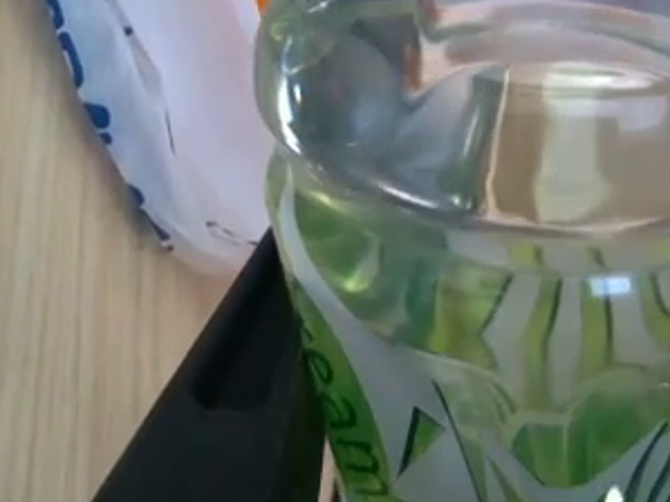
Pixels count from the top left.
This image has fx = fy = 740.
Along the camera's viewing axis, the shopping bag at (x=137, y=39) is 24.4 centimeters out.
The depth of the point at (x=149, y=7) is 24.3 centimeters.
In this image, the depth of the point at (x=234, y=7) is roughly 24.8 centimeters.
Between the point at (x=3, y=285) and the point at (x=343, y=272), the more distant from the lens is the point at (x=3, y=285).
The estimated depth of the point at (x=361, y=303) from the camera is 7.9 centimeters.
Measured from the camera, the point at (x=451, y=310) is 7.6 centimeters away.
